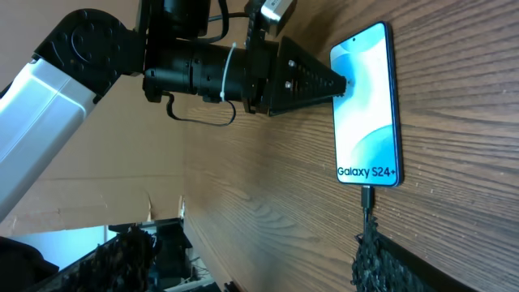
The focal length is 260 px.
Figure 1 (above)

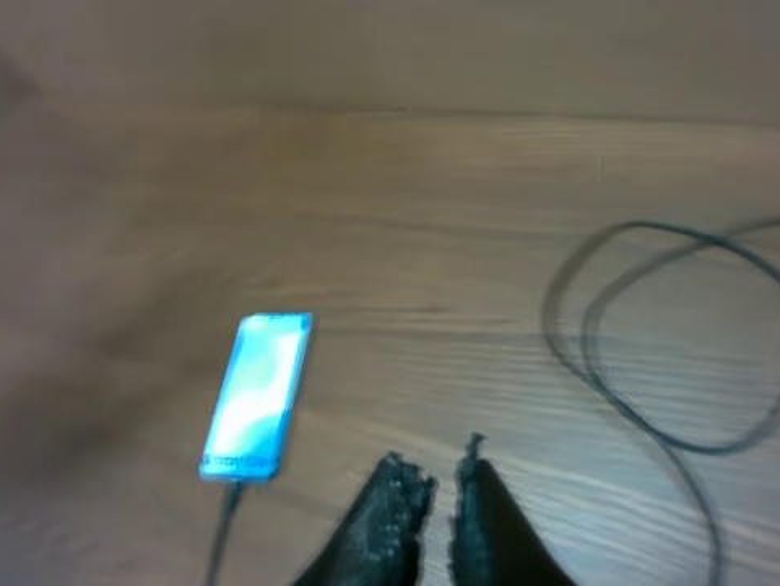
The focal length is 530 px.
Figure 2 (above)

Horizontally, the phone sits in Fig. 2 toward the left.
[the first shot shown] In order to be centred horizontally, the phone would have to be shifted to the left.
